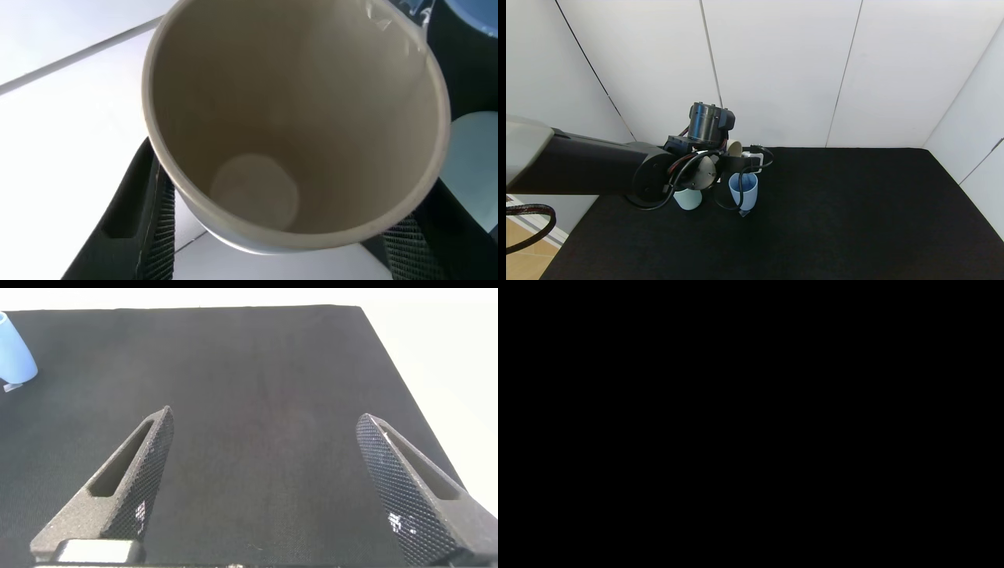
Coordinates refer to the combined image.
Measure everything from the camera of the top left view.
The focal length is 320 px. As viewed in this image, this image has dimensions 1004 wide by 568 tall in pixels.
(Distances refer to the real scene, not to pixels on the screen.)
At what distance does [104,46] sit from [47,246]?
11.68 inches

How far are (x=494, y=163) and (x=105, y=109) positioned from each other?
0.343 meters

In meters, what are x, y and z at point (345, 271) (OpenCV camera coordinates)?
(0.158, 0.215, 0.517)

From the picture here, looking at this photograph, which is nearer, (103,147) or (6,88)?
(6,88)

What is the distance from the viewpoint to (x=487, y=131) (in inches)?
8.72

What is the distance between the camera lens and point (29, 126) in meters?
0.311

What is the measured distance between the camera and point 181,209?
52.2 cm

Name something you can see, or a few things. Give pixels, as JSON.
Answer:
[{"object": "tumbler", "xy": [290, 105]}]

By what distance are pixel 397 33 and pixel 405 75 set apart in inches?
0.47

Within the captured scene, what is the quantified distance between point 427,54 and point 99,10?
279mm

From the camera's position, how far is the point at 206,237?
60.6 cm

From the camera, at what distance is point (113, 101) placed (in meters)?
0.341

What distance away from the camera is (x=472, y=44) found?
0.228 m

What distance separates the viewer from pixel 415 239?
0.269 feet

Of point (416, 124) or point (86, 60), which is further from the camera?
point (86, 60)

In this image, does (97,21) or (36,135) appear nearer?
(97,21)

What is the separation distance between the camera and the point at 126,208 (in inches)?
3.32

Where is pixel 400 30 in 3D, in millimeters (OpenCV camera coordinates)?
(42, -30, 90)
